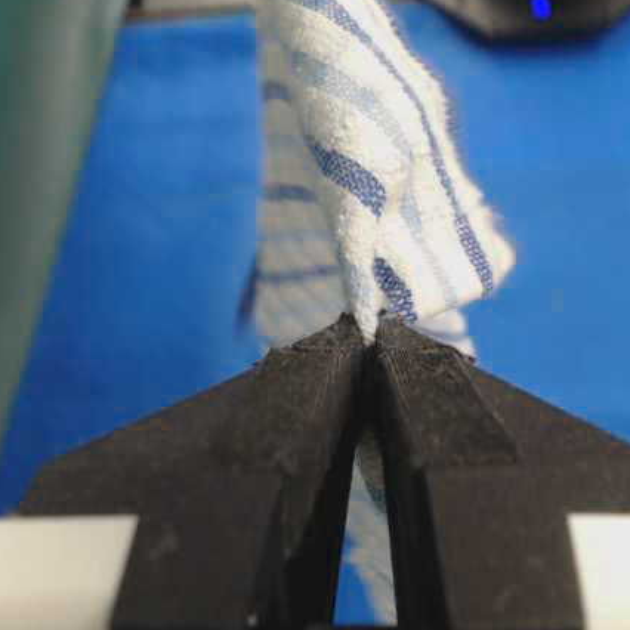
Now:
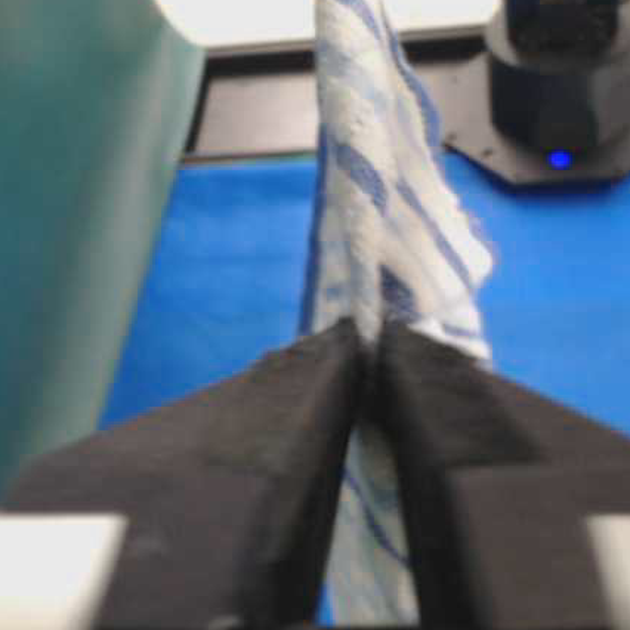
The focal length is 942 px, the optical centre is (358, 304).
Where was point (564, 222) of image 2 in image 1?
[545, 76]
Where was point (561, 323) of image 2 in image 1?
[541, 185]
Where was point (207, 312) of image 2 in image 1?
[157, 183]
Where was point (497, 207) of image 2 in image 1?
[472, 62]
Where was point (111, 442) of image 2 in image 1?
on the gripper
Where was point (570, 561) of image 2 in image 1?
on the gripper
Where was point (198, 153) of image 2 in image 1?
[145, 7]
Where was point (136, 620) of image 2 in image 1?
on the gripper
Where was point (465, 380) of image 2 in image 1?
on the gripper
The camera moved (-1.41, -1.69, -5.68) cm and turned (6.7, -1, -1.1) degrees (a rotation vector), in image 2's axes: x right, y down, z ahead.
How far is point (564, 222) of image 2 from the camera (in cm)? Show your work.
Match in image 1: (545, 76)
Lens distortion: small
Without the rotation = (545, 76) rotated by (-6.7, 1, 1.1) degrees = (561, 193)
Parallax in y = 193 − 222 = -29 px
Pixels from centre = 193 − 304 = -111 px
Depth = (focal length × move down − pixels from centre × move ahead) / parallax = (942 × (-1.69) − (-111) × (-5.68)) / (-29) = (-1591.98 − 630.48) / (-29) = -2222.46 / (-29) = 76.6 cm
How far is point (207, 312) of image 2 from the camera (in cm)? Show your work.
Match in image 1: (157, 183)
Lens distortion: small
Without the rotation = (157, 183) rotated by (-6.7, 1, 1.1) degrees = (177, 290)
Parallax in x = 177 − 207 = -30 px
Pixels from centre = 177 − 358 = -181 px
Depth = (focal length × move right − pixels from centre × move ahead) / parallax = (942 × (-1.41) − (-181) × (-5.68)) / (-30) = (-1328.22 − 1028.08) / (-30) = -2356.3 / (-30) = 78.5 cm
